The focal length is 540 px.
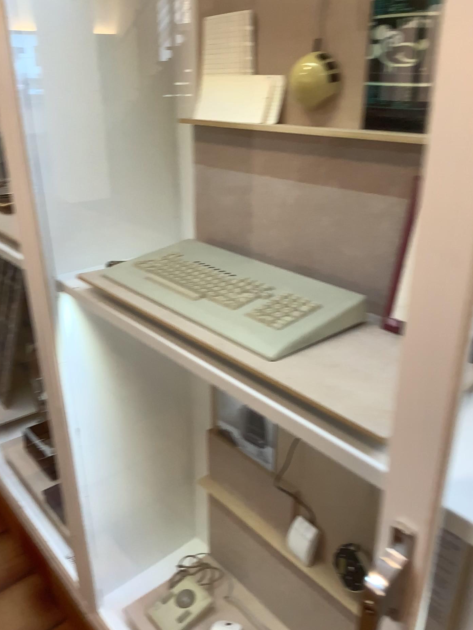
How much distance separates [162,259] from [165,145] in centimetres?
39

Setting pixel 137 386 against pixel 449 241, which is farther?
pixel 137 386

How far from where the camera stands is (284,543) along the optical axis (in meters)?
0.80

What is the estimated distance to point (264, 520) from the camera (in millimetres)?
866

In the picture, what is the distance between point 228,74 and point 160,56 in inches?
8.9

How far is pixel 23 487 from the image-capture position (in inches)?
79.0

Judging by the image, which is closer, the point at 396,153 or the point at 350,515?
the point at 396,153

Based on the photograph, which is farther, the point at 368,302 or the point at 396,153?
the point at 368,302

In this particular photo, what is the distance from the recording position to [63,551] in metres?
1.71

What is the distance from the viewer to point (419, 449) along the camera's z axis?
0.53 meters

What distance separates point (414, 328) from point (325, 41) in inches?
23.6

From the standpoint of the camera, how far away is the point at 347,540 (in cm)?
117

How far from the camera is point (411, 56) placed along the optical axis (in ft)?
2.55

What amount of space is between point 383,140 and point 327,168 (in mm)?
186

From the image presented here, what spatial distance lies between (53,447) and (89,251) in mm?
491

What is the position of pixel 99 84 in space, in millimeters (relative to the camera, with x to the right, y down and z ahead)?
(-284, -477, 1114)

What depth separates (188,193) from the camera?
1.28 meters

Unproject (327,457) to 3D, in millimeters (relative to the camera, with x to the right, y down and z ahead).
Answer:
(159, 248, 946)

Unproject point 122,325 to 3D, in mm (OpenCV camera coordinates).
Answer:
(-196, 18, 932)

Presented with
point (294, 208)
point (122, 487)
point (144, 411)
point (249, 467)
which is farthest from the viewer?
point (122, 487)

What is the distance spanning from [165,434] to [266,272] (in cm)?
63

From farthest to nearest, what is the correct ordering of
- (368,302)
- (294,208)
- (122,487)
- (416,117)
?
1. (122,487)
2. (294,208)
3. (368,302)
4. (416,117)

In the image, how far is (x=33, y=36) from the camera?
38.9 inches
